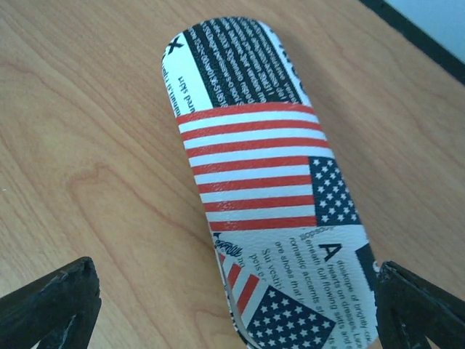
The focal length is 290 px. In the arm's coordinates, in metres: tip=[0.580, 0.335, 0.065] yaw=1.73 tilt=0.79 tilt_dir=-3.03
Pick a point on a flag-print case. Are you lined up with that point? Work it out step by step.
Flag-print case: pixel (298, 265)
Spot straight below the gripper: (234, 269)
Gap right in the image ≈ 0.023 m
Gap up in the image ≈ 0.001 m
Image right, in the arm's axes = (cos(yaw), sin(yaw)) = (cos(1.73), sin(1.73)) = (-0.159, 0.987)
Image up, in the arm's axes = (-sin(yaw), cos(yaw)) = (-0.987, -0.159)
Move = gap right × image right + gap up × image up = 0.023 × (-0.159, 0.987) + 0.001 × (-0.987, -0.159) = (-0.005, 0.023) m
Goal = tip + move = (0.580, 0.335) + (-0.005, 0.023) = (0.575, 0.358) m
Length of the move = √((-0.005)² + 0.023²) = 0.024 m
Lined up (within 0.02 m)? 0.024 ≥ 0.02, so no
